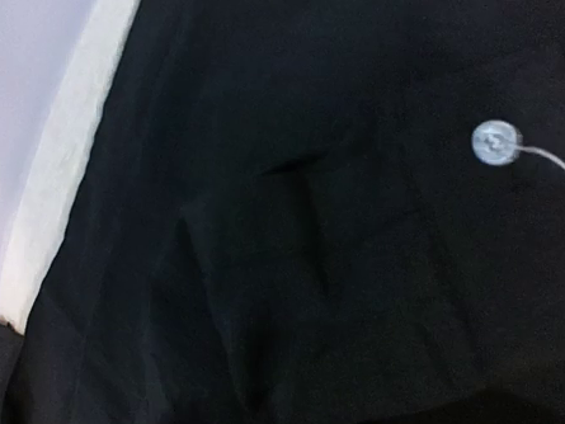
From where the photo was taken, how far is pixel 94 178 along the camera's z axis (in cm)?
30.3

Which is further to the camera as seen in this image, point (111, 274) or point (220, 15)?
point (111, 274)

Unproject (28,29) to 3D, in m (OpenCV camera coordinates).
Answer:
(-0.283, -0.201, 0.394)

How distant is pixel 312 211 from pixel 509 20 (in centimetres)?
9.1

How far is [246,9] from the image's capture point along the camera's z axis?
0.211 metres

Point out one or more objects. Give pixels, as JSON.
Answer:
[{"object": "buttoned pocket", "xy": [461, 249]}]

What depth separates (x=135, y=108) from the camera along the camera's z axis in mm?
277

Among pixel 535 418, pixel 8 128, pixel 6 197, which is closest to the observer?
pixel 535 418

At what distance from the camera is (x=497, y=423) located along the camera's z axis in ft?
0.334

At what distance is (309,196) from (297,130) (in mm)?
61

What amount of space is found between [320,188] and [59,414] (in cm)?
30.5

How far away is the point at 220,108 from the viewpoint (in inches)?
8.27

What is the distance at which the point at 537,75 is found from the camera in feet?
0.354

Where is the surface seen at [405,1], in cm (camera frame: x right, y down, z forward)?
(4.8, -7.9, 14.7)

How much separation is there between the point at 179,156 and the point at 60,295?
17.7 cm

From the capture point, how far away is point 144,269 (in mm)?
232

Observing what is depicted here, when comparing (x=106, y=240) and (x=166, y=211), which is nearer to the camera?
(x=166, y=211)

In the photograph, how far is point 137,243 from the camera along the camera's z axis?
0.789 feet
